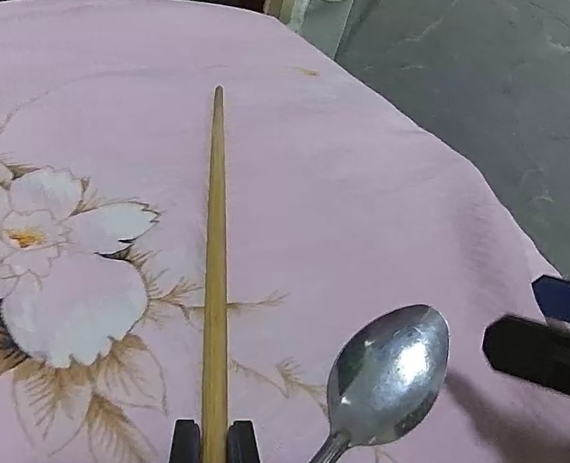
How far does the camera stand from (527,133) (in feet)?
1.950

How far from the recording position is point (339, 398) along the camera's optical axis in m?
0.135

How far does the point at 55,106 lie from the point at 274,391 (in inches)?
7.25

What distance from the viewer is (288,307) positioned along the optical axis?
0.167 metres

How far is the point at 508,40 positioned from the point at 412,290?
1.871ft

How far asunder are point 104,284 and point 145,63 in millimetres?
185

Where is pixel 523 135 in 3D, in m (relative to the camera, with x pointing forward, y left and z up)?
(0.602, -0.347, 0.151)

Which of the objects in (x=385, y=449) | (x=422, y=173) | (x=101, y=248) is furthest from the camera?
(x=422, y=173)

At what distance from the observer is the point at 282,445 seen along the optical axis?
127 mm

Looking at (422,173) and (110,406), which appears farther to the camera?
(422,173)

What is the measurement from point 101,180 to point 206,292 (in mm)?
72

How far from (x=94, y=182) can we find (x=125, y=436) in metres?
0.112

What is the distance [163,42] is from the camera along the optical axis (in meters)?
0.312

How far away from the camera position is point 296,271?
0.181 meters

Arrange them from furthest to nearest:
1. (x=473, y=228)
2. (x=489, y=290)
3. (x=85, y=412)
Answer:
(x=473, y=228) > (x=489, y=290) > (x=85, y=412)

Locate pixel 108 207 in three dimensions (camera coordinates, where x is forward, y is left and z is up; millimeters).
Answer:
(176, 70, 11)

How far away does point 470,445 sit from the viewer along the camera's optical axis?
0.146 m

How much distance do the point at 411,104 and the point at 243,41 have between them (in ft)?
1.574

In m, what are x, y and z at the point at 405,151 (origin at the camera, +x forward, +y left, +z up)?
(0.292, -0.078, 0.053)

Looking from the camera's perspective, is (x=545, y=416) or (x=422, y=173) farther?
(x=422, y=173)

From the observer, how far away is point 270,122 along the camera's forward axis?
0.264m

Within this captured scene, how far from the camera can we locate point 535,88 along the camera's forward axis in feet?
1.861

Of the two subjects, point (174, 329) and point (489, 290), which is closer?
point (174, 329)
